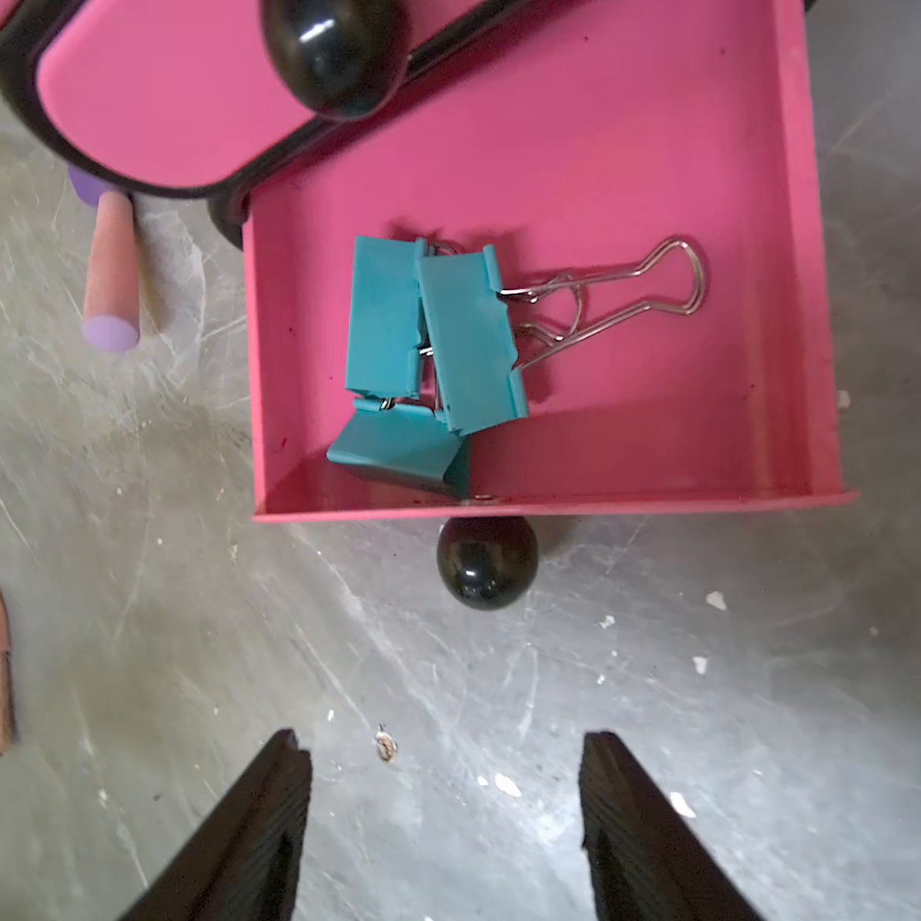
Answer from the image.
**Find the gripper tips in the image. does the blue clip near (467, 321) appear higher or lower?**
higher

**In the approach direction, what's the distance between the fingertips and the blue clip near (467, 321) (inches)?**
3.9

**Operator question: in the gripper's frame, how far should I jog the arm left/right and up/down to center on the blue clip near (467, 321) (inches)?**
right by 0.4, up by 2.1

